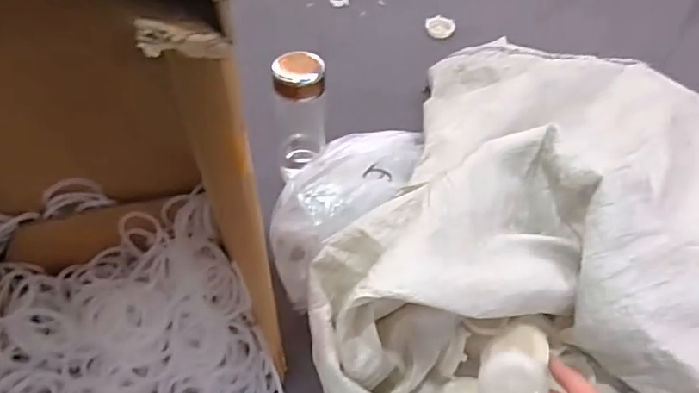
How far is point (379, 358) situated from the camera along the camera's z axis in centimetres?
51.6

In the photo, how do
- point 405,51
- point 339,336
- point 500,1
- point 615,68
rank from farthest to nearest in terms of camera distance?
point 500,1 → point 405,51 → point 615,68 → point 339,336

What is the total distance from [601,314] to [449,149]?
278 mm

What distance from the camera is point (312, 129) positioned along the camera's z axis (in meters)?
0.777

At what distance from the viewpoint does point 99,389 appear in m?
0.556

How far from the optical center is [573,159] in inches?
21.26

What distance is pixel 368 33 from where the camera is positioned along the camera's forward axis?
1.114 m

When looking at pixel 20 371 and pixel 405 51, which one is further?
pixel 405 51

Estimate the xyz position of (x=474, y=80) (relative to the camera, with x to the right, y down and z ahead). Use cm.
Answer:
(20.1, -18.5, 86.3)

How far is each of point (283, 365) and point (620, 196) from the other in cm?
38.8

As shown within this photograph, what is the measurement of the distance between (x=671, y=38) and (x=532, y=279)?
94.9cm

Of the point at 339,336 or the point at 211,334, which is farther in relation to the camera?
the point at 211,334

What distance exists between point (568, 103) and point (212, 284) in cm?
55.2

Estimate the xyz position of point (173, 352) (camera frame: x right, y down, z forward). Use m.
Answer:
(-0.192, 0.170, 0.578)

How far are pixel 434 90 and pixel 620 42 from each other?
54.9 centimetres

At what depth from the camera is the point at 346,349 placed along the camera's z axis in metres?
0.511

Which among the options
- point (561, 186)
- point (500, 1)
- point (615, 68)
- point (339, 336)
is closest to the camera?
point (339, 336)

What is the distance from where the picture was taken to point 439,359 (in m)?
0.594

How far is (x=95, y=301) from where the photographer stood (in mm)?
567

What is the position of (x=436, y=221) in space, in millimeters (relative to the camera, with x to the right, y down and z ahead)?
(84, 25, 517)

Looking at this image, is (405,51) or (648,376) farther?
(405,51)

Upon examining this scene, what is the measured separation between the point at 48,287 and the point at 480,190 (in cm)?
48.4

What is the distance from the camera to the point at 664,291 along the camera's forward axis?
0.525 m
